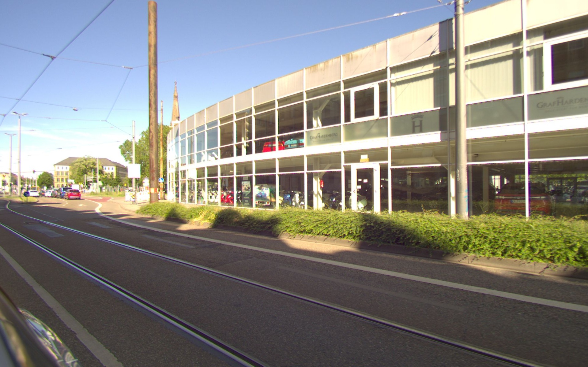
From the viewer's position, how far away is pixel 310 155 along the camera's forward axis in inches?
626

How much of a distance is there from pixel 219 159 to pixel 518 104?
16.5 metres

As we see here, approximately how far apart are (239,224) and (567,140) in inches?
425

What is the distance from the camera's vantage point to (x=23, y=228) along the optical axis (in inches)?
447

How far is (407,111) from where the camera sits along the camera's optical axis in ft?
38.3

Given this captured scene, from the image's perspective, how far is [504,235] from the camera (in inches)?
226

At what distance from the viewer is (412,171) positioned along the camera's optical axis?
2374 centimetres

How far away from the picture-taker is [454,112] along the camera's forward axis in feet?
34.8

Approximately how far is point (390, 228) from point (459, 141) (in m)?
4.85

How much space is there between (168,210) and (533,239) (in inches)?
555

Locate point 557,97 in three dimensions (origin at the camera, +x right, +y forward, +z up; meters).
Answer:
(7.75, 8.82, 2.39)

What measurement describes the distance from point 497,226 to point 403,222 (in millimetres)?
1796

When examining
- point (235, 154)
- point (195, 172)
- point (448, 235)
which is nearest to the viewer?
point (448, 235)

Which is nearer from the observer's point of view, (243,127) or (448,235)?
(448,235)

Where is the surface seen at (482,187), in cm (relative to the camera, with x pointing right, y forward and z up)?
(634, 1004, -16)

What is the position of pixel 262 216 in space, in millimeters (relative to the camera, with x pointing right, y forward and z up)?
(-914, 10320, -1105)

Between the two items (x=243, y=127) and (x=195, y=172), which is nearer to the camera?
(x=243, y=127)

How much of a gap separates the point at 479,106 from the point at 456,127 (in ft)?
2.93

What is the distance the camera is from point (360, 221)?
7.72 m

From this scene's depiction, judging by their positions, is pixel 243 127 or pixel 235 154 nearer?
pixel 235 154

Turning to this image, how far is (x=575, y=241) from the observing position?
5.10m

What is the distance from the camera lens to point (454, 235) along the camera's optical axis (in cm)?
636

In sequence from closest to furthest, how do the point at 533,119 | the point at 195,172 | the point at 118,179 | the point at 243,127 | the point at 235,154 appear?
the point at 533,119
the point at 235,154
the point at 243,127
the point at 195,172
the point at 118,179
